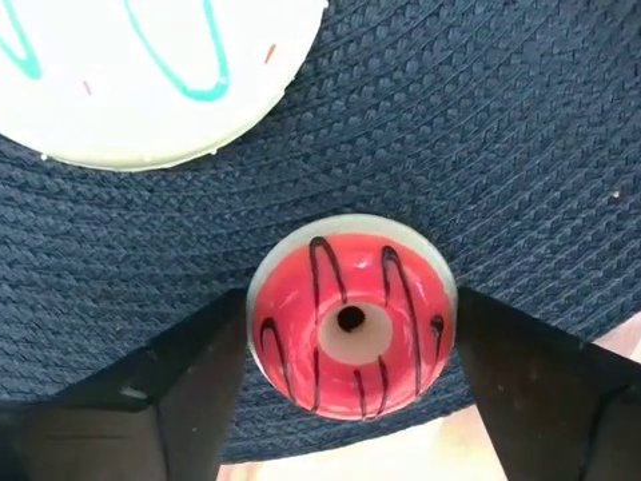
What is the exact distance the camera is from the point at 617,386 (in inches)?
2.39

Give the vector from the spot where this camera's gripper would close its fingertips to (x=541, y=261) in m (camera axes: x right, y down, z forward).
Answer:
(0.049, -0.013, 0.006)

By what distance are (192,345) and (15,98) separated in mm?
52

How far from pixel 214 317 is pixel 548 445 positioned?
6.4 centimetres

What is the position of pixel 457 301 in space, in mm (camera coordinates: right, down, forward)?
(31, 14, 98)

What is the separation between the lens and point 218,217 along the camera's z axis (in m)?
0.108

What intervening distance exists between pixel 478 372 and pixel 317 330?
0.119ft

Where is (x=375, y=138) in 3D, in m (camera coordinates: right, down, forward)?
(0.013, -0.025, 0.106)

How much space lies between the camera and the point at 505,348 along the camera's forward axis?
3.26 inches

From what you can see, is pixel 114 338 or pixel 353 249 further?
pixel 114 338

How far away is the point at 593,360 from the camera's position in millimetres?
69

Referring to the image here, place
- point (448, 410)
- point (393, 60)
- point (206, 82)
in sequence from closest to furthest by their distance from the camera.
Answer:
point (206, 82)
point (393, 60)
point (448, 410)

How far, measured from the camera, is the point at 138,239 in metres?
0.108

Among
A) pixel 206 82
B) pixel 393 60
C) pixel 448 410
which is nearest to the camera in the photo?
pixel 206 82

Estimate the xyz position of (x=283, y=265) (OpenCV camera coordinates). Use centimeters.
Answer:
(-0.8, 0.5, 9.0)

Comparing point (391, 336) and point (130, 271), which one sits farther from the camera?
point (130, 271)

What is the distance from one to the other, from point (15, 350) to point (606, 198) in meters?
0.160

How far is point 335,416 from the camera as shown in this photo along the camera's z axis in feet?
0.306

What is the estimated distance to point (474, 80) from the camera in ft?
0.339

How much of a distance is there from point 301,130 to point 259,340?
5.0cm

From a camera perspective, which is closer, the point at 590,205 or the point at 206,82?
the point at 206,82

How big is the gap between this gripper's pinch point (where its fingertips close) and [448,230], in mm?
31

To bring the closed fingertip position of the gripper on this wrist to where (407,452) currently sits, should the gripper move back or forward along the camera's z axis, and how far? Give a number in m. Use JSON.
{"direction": "forward", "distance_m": 0.019}

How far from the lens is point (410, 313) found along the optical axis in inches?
3.47

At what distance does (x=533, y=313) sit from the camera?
0.388ft

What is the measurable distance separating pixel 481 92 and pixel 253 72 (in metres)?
0.059

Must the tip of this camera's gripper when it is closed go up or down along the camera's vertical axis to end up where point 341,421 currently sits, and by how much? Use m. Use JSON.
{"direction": "down", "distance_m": 0.033}
